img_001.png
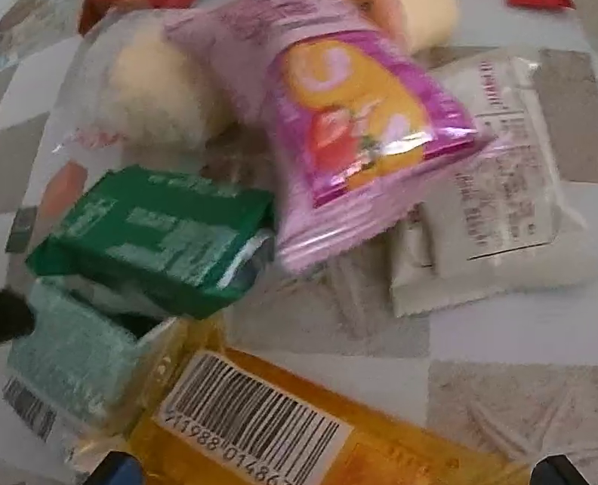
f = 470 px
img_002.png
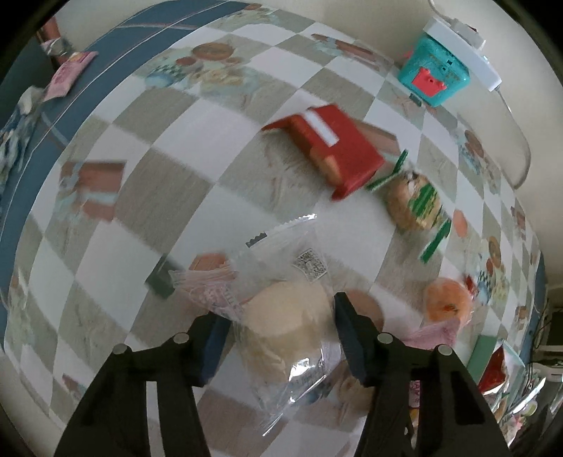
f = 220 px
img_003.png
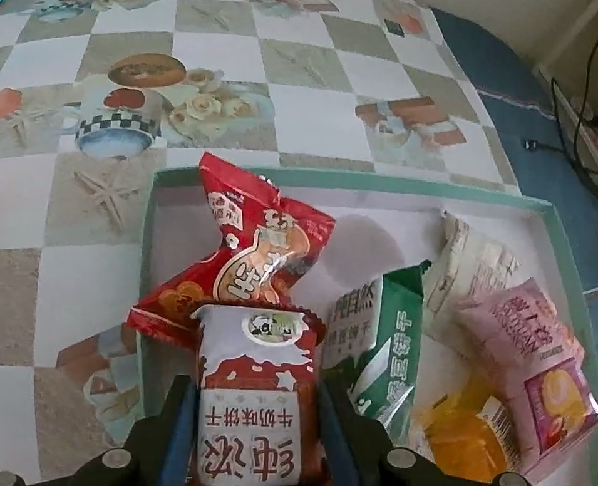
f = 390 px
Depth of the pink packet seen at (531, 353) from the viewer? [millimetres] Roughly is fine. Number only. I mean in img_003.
155
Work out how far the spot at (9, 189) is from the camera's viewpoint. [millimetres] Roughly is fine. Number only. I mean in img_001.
220
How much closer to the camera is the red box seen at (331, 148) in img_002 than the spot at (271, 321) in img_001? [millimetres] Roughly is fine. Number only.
21
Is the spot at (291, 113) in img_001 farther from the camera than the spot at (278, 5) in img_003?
no
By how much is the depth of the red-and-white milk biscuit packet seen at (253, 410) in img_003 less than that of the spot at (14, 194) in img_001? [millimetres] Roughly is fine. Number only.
112
